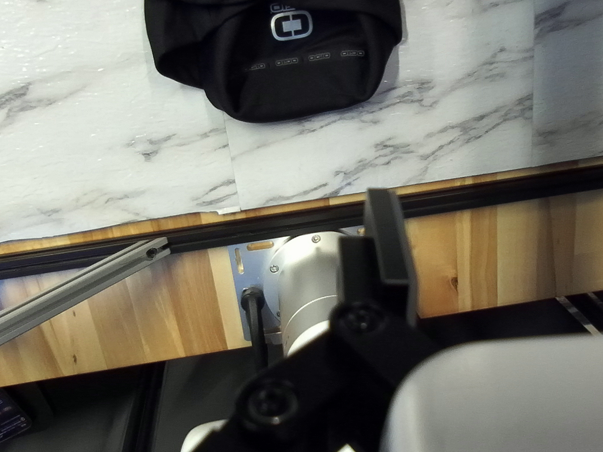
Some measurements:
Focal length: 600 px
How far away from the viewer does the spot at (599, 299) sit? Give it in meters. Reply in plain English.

Estimated at 1.05 m.

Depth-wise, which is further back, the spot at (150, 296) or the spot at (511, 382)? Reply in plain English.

The spot at (150, 296) is the more distant one.

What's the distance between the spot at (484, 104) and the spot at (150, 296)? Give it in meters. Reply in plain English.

It comes to 0.40 m.

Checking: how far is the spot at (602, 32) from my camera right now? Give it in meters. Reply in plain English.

Approximately 0.56 m.

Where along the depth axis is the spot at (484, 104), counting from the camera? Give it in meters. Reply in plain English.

Depth: 0.58 m.

